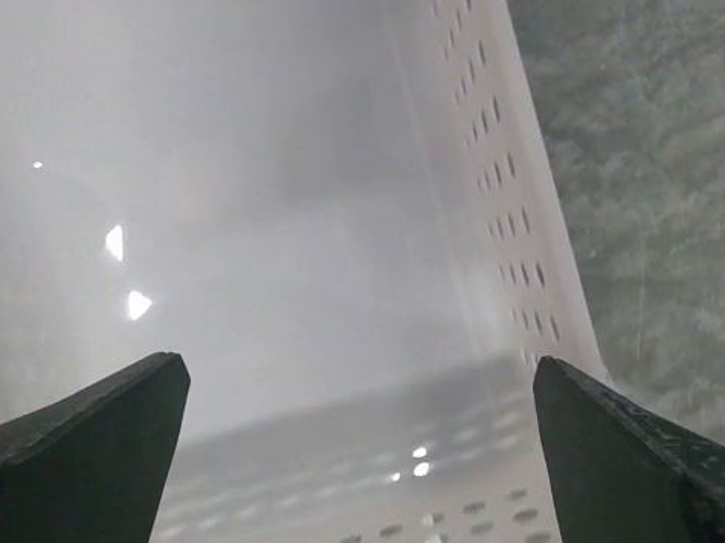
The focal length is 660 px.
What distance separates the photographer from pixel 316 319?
0.247 metres

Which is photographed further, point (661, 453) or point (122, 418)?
point (122, 418)

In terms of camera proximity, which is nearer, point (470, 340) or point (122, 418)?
point (122, 418)

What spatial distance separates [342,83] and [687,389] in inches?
6.76

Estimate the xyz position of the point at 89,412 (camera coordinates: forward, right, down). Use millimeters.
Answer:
(104, -43, 22)

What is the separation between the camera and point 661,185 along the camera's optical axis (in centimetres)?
23.9

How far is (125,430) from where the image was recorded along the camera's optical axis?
11.7 cm

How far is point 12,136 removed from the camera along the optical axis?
25.1 centimetres

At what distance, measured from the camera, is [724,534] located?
0.214ft

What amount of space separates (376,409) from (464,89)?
11.9 cm

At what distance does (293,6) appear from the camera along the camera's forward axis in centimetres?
24.4

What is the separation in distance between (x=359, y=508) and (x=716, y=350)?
14.7 cm

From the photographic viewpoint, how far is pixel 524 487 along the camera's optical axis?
0.231 m

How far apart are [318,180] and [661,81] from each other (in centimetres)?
13.1

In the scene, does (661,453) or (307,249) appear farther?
(307,249)

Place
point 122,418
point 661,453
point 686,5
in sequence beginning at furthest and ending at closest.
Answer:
point 686,5, point 122,418, point 661,453

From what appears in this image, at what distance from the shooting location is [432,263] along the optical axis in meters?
0.244

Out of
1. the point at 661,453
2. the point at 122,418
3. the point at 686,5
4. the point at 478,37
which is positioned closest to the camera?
the point at 661,453

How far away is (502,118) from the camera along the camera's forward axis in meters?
0.171

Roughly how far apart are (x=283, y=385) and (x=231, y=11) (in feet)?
0.458

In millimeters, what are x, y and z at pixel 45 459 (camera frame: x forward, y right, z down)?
(90, -43, 26)

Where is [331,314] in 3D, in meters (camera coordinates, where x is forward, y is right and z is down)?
(0.247, -0.011, 0.016)

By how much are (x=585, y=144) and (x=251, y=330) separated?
0.142 m
